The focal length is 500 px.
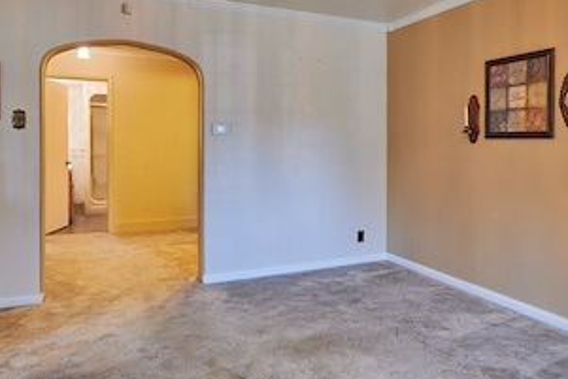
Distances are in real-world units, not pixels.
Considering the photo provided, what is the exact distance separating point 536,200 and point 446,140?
1104 mm

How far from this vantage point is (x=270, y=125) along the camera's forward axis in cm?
482

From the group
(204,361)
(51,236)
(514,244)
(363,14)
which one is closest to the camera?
(204,361)

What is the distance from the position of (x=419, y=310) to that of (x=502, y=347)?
794mm

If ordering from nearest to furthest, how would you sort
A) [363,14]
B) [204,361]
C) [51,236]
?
[204,361] → [363,14] → [51,236]

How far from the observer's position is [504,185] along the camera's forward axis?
3.79 m

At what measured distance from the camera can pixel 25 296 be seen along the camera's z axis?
4.16 metres

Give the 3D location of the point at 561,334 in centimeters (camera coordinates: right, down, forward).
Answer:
(186, 96, 329)

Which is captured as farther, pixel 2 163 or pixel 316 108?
pixel 316 108

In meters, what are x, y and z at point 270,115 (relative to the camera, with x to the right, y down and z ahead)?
(-0.11, -0.72, 4.81)

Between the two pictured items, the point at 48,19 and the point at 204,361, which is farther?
the point at 48,19

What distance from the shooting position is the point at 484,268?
4049 mm

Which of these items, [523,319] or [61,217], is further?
[61,217]

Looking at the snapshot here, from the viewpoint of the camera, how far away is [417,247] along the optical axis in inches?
192

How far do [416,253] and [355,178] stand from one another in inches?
38.4

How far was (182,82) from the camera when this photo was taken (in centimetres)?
784

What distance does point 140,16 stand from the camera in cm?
427

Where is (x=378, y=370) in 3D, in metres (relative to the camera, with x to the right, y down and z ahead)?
(0.54, 1.01, 2.87)

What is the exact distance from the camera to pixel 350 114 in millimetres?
5131

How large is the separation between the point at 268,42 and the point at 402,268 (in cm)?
259

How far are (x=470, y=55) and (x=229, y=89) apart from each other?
7.08 ft

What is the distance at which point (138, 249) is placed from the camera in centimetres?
635

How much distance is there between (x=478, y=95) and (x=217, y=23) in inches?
93.9
